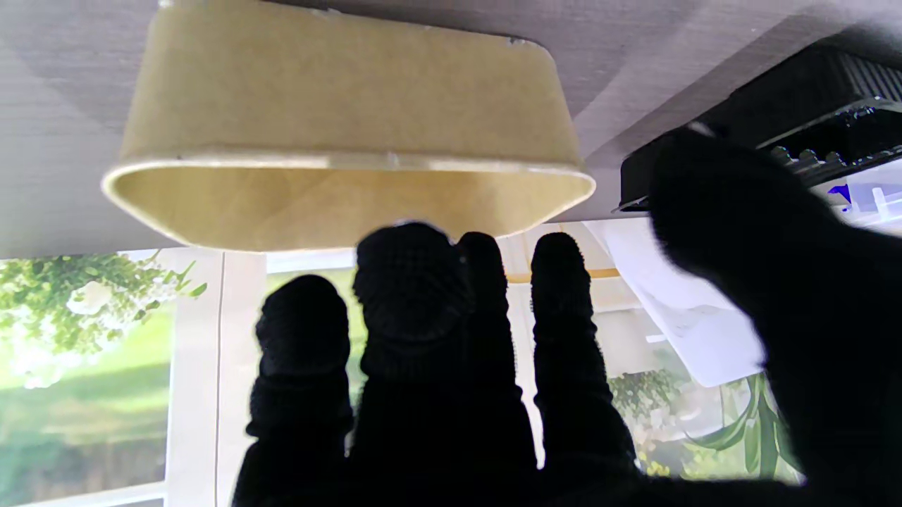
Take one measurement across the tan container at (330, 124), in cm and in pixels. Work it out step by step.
Real span ≈ 14.3 cm
Edge pixels: (131, 109), (587, 175)
Span in the image = sqrt((587 - 131)^2 + (175 - 109)^2) = 461 px
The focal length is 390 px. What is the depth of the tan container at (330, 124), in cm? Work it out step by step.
Distance from the camera = focal length * real span / span in the image = 390 * 14.3 / 461 = 12.1 cm
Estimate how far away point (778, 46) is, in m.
0.171
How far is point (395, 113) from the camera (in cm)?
12.0
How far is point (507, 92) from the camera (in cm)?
13.9
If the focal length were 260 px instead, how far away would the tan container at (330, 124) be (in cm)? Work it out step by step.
Distance from the camera = focal length * real span / span in the image = 260 * 14.3 / 461 = 8.1 cm
